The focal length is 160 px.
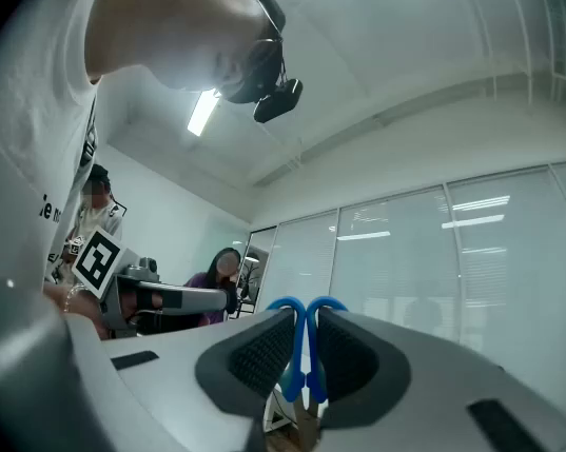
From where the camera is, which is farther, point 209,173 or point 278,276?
point 209,173

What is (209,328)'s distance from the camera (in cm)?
6.9

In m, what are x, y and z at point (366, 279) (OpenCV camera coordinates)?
(0.644, 0.421, 1.104)

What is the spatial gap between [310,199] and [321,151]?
0.902 metres

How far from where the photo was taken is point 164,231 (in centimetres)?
218.1

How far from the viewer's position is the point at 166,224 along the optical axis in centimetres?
220.1

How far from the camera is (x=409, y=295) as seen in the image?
2.672ft

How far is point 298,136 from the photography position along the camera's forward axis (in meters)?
2.104

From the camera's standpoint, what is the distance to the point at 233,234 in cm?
284.8

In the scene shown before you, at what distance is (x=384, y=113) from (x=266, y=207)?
234.6 cm

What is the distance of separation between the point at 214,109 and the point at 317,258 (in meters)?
1.784

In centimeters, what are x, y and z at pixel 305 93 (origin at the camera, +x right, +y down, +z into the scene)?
(21.1, -154.6, 156.0)

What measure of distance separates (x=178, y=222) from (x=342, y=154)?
102.55 inches

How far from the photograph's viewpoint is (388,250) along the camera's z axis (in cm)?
106.5

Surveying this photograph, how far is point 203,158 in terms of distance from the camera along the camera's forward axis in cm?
271.4

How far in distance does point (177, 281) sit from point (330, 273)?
221.3 centimetres

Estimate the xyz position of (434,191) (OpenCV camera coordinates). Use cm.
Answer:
(118.1, -29.6, 92.7)

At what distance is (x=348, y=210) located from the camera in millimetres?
1542

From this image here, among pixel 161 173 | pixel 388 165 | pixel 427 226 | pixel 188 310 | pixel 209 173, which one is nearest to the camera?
pixel 188 310

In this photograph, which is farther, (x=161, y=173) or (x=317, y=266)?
(x=161, y=173)

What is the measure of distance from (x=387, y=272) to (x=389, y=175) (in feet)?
3.074

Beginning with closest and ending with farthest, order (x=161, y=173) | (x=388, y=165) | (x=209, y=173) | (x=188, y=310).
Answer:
(x=188, y=310), (x=388, y=165), (x=161, y=173), (x=209, y=173)

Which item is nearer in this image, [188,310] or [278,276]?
[188,310]
